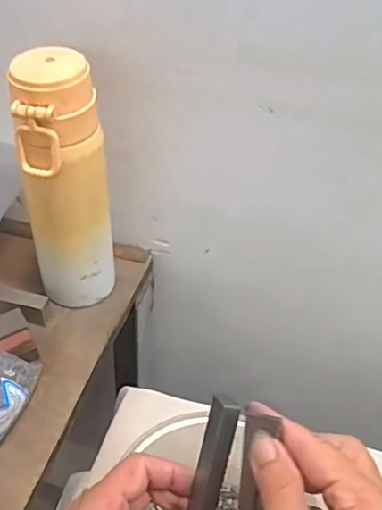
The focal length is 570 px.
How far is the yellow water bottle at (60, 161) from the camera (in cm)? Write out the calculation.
Opposite edges: (44, 47), (86, 307)
Physical size ≈ 22.0 cm
Apparent size = sqrt((86 - 44)^2 + (307 - 47)^2) = 263 px
Distance from the camera = focal length * physical size / apparent size = 570 * 22.0 / 263 = 47.7 cm
